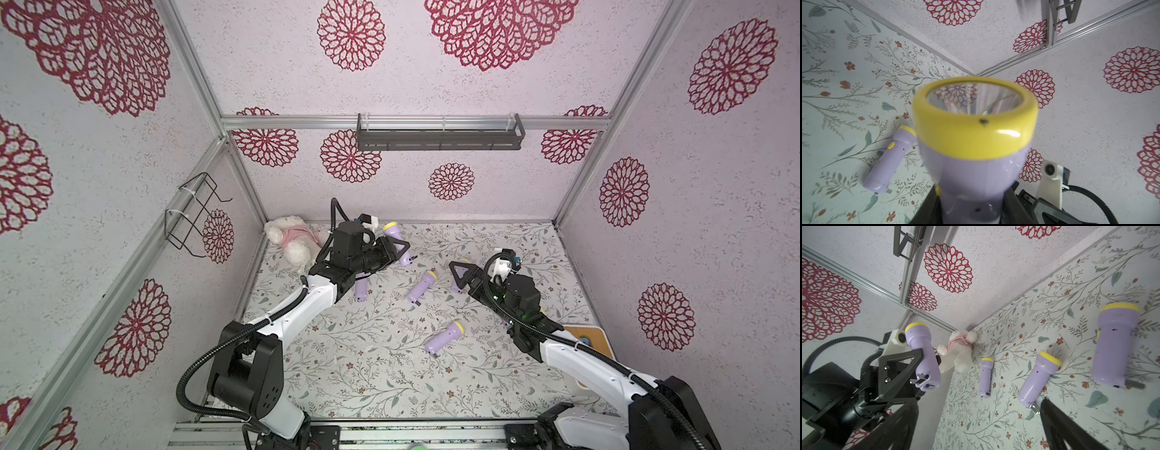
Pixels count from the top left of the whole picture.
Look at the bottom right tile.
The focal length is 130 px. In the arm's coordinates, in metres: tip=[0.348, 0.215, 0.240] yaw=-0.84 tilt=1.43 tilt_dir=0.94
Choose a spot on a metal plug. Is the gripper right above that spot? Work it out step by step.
Metal plug: pixel (919, 379)
Going straight down, the gripper lands at: (1107, 447)
Error right in the image ~ -0.110 m
Error up in the image ~ 0.063 m
Image right, in the arm's axes = (cos(yaw), sin(yaw)) = (cos(-0.84), sin(-0.84)) = (0.667, -0.745)
Image up, in the arm's axes = (-sin(yaw), cos(yaw)) = (0.745, 0.667)
Move = error right * image right + error up * image up = -0.110 * (0.667, -0.745) + 0.063 * (0.745, 0.667) = (-0.026, 0.124) m
New position = tip + move = (0.348, 0.215) + (-0.026, 0.124) = (0.322, 0.339) m
Distance to move = sqrt((-0.026)**2 + 0.124**2) = 0.127 m
Lined up (within 0.02 m)? 0.127 >= 0.02, so no
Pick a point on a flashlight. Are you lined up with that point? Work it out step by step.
Flashlight: pixel (930, 365)
Going straight down, the gripper lands at: (1107, 447)
Error right in the image ~ -0.094 m
Error up in the image ~ 0.081 m
Image right, in the arm's axes = (cos(yaw), sin(yaw)) = (cos(-0.84), sin(-0.84)) = (0.667, -0.745)
Image up, in the arm's axes = (-sin(yaw), cos(yaw)) = (0.745, 0.667)
Move = error right * image right + error up * image up = -0.094 * (0.667, -0.745) + 0.081 * (0.745, 0.667) = (-0.002, 0.124) m
New position = tip + move = (0.348, 0.215) + (-0.002, 0.124) = (0.346, 0.339) m
Distance to move = sqrt((-0.002)**2 + 0.124**2) = 0.124 m
Lined up (within 0.02 m)? 0.124 >= 0.02, so no
